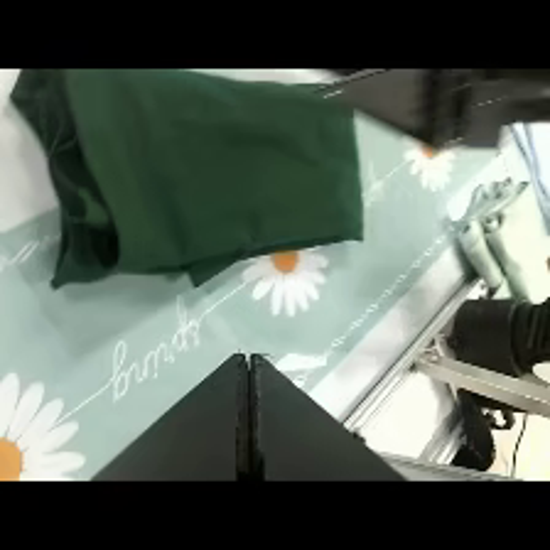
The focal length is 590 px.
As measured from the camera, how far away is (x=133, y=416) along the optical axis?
0.450 metres

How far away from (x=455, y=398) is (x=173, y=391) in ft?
1.376

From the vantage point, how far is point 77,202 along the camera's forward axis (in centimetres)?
38.0

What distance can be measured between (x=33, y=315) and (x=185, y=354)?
0.130m

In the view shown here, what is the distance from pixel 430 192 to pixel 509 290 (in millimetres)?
194

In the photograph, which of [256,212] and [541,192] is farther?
[541,192]

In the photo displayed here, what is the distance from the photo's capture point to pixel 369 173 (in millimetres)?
675

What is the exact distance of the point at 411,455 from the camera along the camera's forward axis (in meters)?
0.674

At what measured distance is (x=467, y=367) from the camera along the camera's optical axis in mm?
649

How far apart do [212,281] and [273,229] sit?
0.071 metres

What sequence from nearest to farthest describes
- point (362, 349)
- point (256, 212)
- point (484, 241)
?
point (256, 212), point (362, 349), point (484, 241)

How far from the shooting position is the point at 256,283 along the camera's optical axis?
0.545 metres

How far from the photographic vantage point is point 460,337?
28.56 inches

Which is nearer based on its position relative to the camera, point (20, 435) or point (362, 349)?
point (20, 435)

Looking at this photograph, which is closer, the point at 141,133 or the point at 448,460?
the point at 141,133

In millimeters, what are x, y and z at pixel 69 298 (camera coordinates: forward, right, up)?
(425, -134, -10)

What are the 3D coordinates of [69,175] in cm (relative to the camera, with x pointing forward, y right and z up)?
(39.2, -12.4, 7.3)

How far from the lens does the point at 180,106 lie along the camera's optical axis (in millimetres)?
454

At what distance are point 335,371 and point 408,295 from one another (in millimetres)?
161

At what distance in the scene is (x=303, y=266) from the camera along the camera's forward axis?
0.589 meters

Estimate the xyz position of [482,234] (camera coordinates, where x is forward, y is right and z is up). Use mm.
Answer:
(786, 302, 67)

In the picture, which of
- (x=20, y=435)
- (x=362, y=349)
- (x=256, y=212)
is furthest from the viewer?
(x=362, y=349)

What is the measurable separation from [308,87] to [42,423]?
390mm
